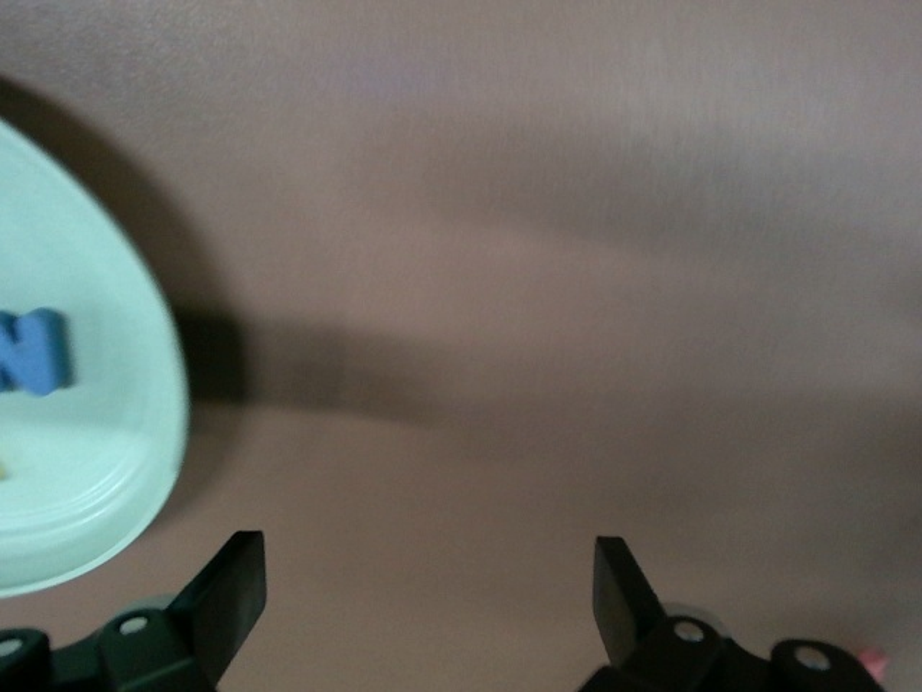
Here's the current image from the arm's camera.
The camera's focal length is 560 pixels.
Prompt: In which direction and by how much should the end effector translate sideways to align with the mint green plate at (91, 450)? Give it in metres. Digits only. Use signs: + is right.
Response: -0.136

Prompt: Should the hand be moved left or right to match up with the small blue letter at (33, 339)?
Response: left

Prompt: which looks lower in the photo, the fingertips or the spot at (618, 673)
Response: the spot at (618, 673)

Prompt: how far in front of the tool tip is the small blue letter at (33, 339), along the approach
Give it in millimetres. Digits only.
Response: 34

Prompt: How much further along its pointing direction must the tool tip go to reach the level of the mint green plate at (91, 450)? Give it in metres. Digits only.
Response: 0.054

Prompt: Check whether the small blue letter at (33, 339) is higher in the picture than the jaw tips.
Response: yes

